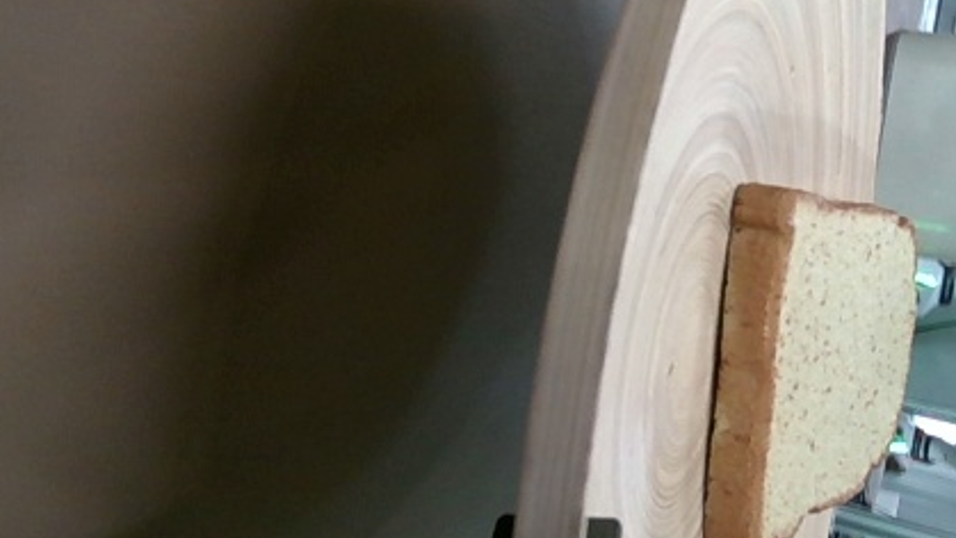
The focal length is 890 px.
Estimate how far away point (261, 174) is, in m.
0.154
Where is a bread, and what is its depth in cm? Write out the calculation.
Location: (808, 363)
Edge pixels: (792, 537), (830, 202)
Apparent size = √((830 − 792)² + (537 − 202)²) = 337 px
Actual size ≈ 10.5 cm
Depth = focal length × actual size ÷ apparent size = 890 × 10.5 ÷ 337 = 27.7 cm
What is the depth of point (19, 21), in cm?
11.1
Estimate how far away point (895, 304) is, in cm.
32.9
